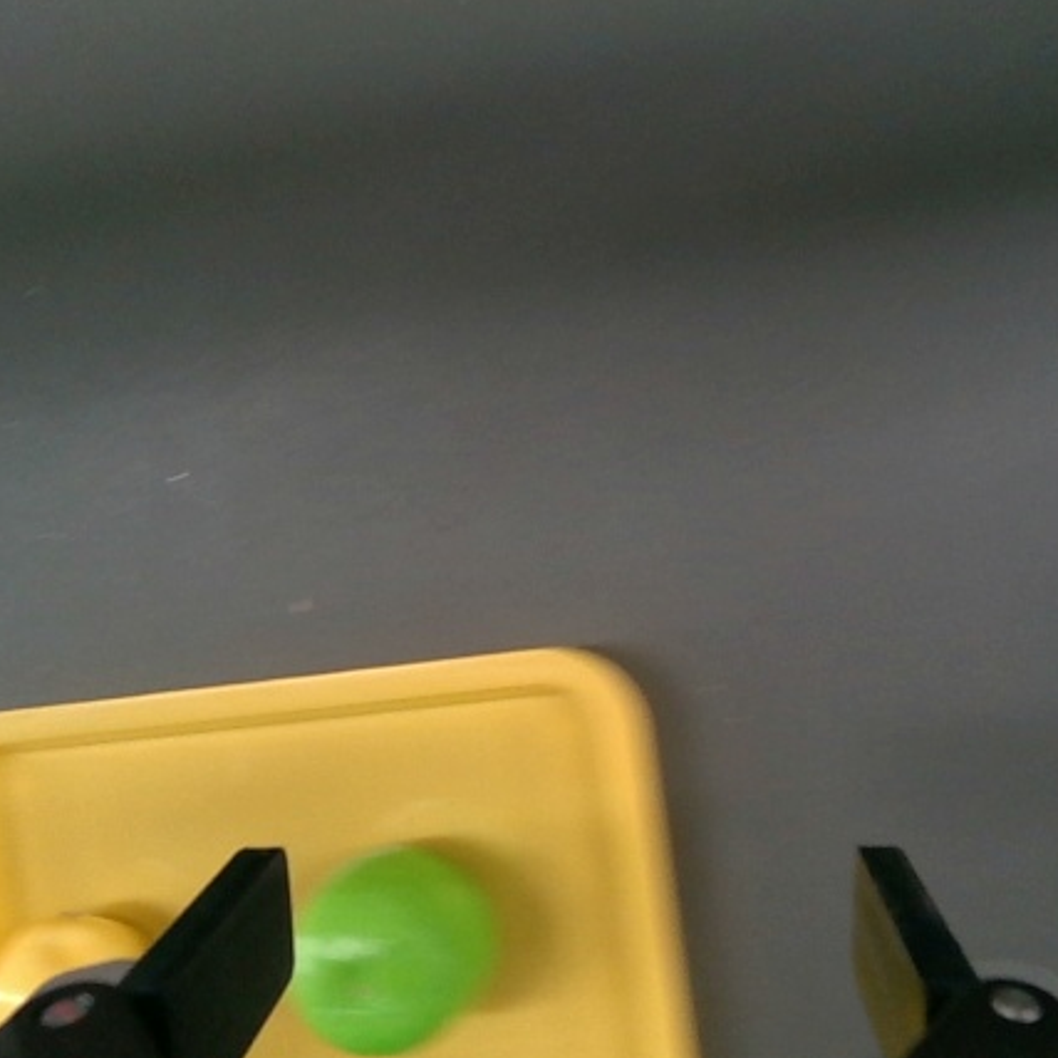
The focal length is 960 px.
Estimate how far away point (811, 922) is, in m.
0.400
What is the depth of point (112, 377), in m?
0.418
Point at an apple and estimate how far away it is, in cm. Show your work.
Location: (395, 947)
Edges: (330, 878), (454, 1023)
Span in the image = √((454 - 330)² + (1023 - 878)²) = 191 px
Physical span ≈ 7.1 cm
Depth = focal length × physical span / span in the image = 960 × 7.1 / 191 = 35.7 cm
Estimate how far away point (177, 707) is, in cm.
40.2
